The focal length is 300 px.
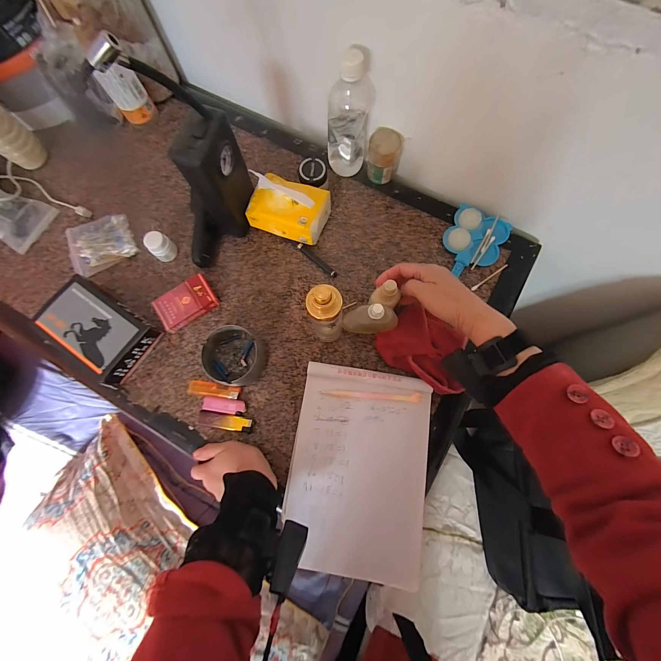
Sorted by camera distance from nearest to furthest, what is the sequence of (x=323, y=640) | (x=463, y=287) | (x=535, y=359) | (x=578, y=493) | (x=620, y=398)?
(x=578, y=493), (x=535, y=359), (x=463, y=287), (x=620, y=398), (x=323, y=640)

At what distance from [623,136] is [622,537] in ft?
1.417

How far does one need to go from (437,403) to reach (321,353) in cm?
19.1

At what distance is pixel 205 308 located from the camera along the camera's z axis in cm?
48.5

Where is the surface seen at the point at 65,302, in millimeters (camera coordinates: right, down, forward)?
(-398, -42, 452)

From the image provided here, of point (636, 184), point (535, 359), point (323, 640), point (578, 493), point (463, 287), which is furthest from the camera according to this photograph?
point (323, 640)

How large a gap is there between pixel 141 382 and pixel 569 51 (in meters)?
0.671

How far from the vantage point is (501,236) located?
502 millimetres

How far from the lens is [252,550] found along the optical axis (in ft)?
1.018

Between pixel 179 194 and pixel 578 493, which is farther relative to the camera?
pixel 179 194

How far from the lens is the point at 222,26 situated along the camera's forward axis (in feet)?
1.585

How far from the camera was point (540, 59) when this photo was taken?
0.318 metres

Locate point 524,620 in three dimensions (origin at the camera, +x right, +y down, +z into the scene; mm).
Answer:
(449, 669, 695)

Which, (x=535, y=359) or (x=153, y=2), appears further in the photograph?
(x=153, y=2)

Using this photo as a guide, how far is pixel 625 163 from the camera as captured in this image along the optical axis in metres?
0.392

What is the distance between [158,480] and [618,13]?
3.204ft

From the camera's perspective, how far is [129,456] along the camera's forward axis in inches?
27.14

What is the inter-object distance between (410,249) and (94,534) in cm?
80.9

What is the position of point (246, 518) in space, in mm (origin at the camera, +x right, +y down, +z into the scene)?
(-92, 206, 329)

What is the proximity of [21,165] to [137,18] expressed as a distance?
0.331 meters

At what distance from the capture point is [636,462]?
9.64 inches

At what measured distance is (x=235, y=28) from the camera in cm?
47.3

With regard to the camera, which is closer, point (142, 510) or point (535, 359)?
point (535, 359)
